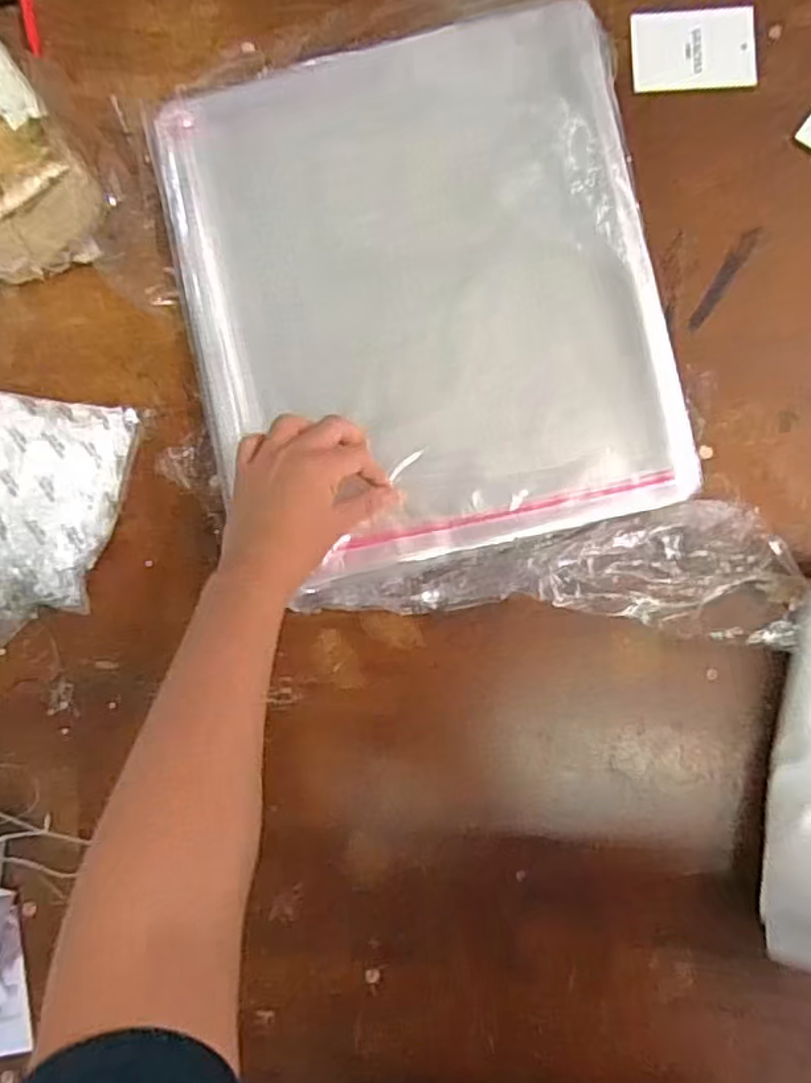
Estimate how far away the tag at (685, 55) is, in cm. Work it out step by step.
Edges: (630, 54), (756, 47)
Physical size ≈ 9.5 cm
Size in the image = √((756 − 630)² + (54 − 47)²) = 126 px
Focal length ≈ 760 px
Depth = focal length × physical size ÷ size in the image = 760 × 9.5 ÷ 126 = 57.3 cm
